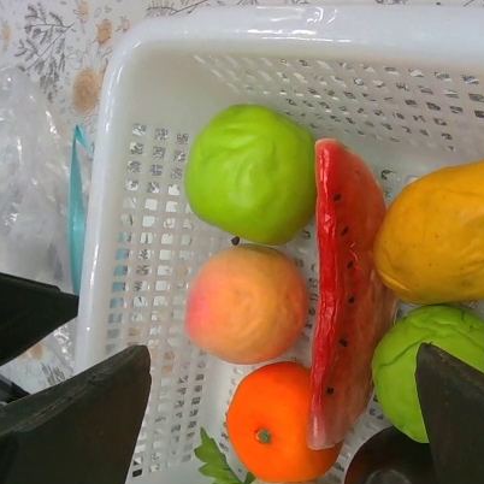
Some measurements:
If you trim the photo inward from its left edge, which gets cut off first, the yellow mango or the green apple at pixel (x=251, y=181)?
The green apple.
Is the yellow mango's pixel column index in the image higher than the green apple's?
Yes.
